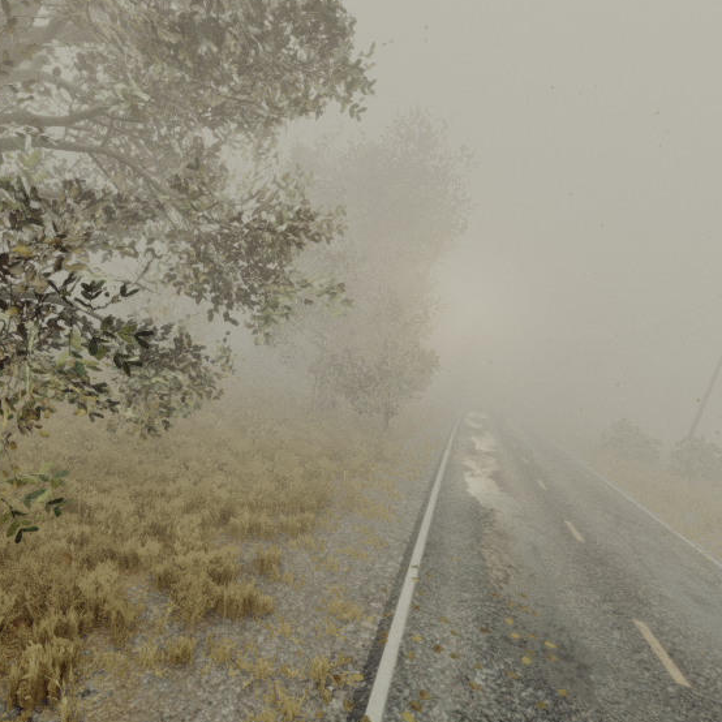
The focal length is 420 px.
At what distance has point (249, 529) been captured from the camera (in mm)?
7912

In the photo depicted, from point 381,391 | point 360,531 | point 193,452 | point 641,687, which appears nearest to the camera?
point 641,687

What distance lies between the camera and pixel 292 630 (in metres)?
5.40

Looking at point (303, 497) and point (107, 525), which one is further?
point (303, 497)

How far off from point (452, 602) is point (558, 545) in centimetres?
451

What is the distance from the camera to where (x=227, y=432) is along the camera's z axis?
14437mm

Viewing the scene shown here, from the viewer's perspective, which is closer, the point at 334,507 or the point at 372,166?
the point at 334,507

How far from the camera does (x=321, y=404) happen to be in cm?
2503

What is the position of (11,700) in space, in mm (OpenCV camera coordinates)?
(-3163, 3072, 3609)

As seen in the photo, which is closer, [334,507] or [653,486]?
[334,507]

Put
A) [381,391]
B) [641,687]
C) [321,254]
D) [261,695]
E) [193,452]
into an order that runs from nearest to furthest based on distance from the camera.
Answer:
1. [261,695]
2. [641,687]
3. [193,452]
4. [321,254]
5. [381,391]

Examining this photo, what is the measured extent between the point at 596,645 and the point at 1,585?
7.74 m

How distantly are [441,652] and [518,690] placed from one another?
3.01 feet

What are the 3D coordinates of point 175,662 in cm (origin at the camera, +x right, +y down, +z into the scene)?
(-204, 331, 444)

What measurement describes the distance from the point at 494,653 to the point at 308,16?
356 inches

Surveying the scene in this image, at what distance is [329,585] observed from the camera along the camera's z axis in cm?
662

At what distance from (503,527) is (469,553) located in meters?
2.28

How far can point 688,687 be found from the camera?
543cm

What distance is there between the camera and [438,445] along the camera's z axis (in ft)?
71.7

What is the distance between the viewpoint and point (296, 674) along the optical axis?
4.65 meters

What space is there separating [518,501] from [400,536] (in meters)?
5.50

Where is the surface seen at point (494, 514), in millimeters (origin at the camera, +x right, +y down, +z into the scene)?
(3552, 4120, 11233)
